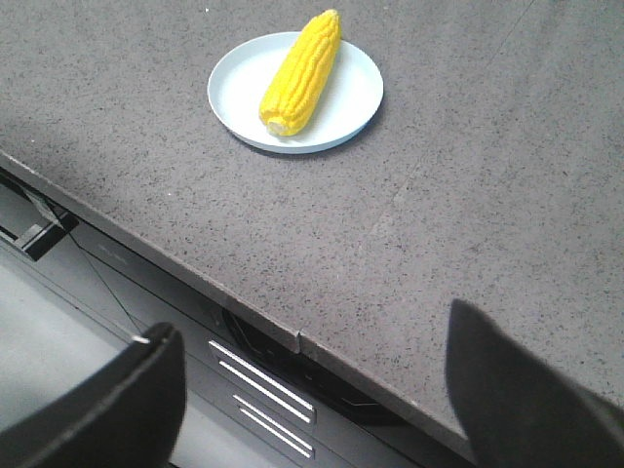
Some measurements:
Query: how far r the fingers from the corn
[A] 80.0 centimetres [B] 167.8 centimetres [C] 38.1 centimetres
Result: [C]
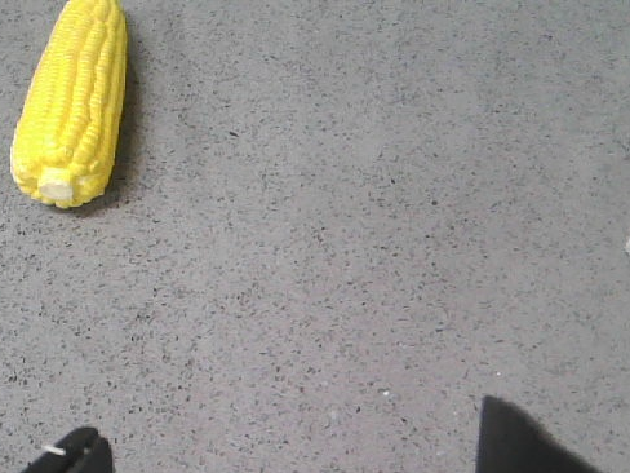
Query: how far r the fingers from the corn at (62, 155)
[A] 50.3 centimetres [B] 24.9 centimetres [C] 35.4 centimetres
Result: [B]
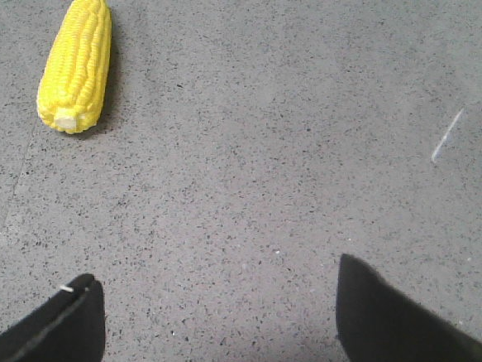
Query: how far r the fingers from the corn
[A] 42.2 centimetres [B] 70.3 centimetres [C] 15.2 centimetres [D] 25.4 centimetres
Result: [D]
